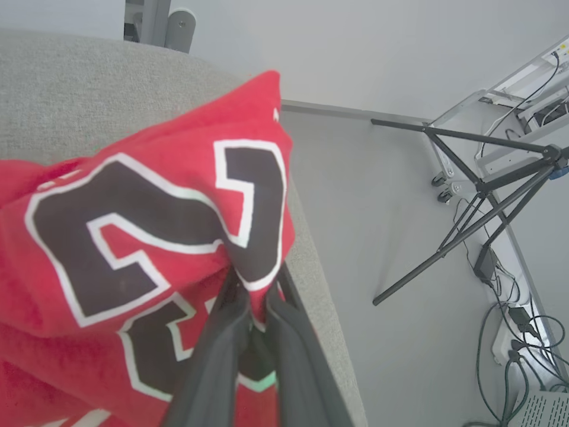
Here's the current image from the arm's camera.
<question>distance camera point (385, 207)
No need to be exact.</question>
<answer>109 centimeters.</answer>
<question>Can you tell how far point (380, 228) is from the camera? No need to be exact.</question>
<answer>105 centimeters.</answer>
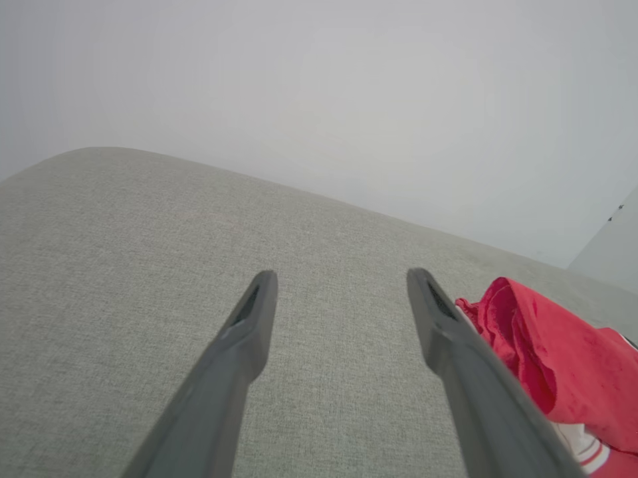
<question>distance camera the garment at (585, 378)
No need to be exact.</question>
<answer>22 centimeters.</answer>
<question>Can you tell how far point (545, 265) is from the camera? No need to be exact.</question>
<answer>46 centimeters.</answer>
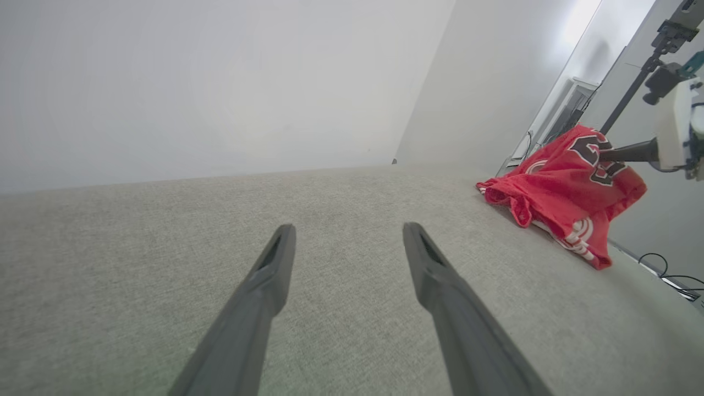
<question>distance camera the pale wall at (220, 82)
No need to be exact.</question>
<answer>39 centimeters.</answer>
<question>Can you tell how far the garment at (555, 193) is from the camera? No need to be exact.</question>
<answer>38 centimeters.</answer>
